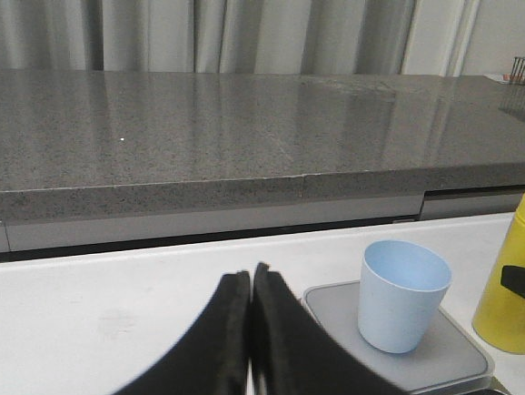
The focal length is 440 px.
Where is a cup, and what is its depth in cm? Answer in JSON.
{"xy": [406, 278], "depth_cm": 41.1}
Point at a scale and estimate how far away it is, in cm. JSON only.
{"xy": [448, 369], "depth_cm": 39.2}
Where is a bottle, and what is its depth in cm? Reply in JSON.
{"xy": [507, 318], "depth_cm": 45.0}
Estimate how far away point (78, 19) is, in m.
0.99
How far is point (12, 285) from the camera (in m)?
0.50
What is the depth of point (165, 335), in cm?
45.3
